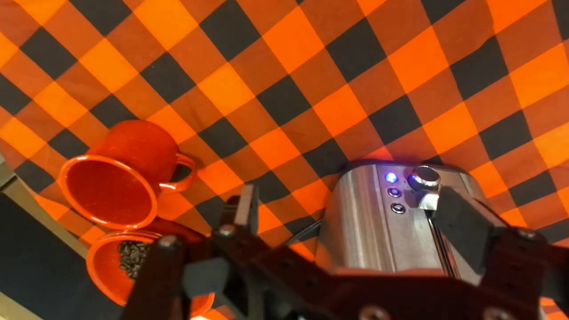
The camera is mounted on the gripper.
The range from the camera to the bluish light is 12.0 inches.
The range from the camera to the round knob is 11.2 inches.
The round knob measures 1.0 inches across.
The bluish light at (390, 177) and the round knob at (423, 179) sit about 1.2 inches from each other.
